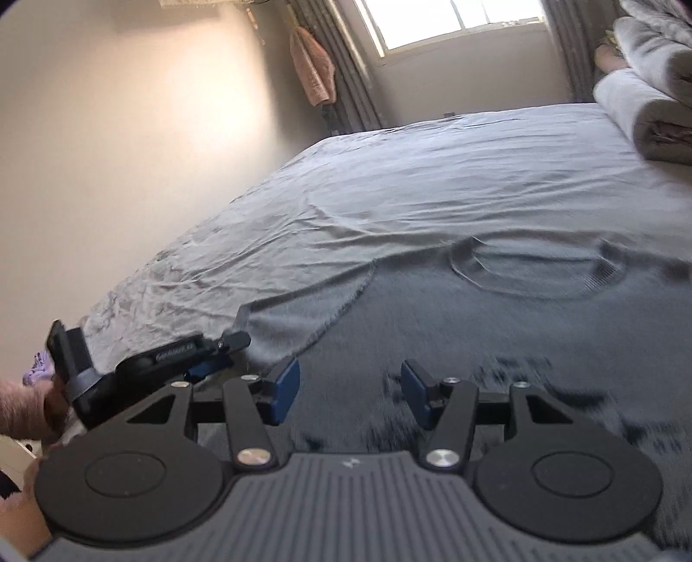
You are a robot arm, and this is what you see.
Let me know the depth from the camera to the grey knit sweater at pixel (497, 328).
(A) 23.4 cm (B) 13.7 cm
A

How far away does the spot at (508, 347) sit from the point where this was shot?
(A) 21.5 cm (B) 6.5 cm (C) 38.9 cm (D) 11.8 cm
A

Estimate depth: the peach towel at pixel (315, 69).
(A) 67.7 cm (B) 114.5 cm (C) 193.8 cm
C

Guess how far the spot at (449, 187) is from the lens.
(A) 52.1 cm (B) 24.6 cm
A

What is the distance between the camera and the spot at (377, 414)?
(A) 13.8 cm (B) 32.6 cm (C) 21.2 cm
C

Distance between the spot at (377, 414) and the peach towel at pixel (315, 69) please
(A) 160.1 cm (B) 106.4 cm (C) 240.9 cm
C

